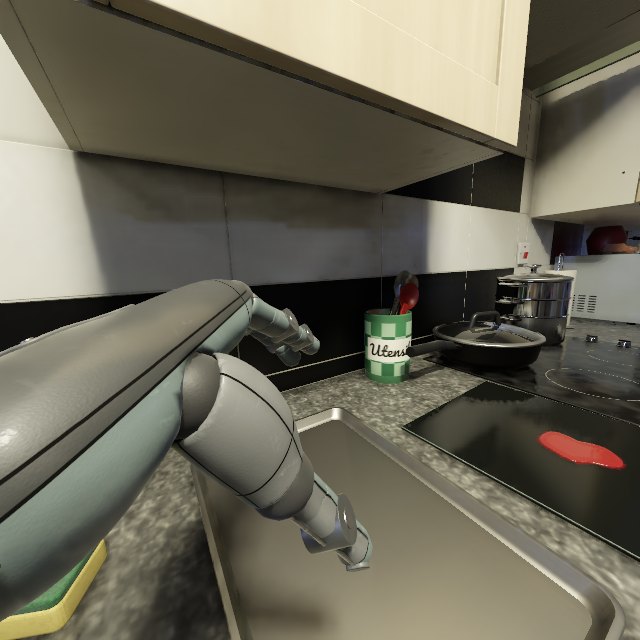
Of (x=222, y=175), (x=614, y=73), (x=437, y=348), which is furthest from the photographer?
(x=614, y=73)

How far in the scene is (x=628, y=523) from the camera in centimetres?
29.3

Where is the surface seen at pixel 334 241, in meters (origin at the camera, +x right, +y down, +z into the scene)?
(0.034, -0.185, 0.655)

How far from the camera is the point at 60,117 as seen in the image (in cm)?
31.1

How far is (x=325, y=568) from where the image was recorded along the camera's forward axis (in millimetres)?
264

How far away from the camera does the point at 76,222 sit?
411 mm

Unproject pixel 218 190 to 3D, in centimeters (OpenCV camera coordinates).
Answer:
(-18.5, -23.6, 50.6)

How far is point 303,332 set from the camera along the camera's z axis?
208mm

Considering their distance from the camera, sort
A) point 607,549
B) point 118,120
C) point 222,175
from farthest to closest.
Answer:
1. point 222,175
2. point 118,120
3. point 607,549

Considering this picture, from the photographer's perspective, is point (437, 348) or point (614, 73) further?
point (614, 73)

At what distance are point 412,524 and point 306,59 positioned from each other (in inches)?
18.59

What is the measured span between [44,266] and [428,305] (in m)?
0.88

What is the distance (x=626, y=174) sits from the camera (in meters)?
0.90

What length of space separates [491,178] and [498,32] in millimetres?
669

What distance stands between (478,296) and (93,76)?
1.11 meters

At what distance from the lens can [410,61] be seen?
0.30m

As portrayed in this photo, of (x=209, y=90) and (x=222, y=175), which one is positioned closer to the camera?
(x=209, y=90)

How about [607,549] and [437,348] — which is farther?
[437,348]

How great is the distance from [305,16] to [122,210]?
1.212ft

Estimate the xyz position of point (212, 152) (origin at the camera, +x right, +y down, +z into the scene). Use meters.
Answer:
(-0.162, -0.252, 0.418)

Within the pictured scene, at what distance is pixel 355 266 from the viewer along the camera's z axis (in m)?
0.70

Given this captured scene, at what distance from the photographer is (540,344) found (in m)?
0.67

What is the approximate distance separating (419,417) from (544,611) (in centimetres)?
28.6
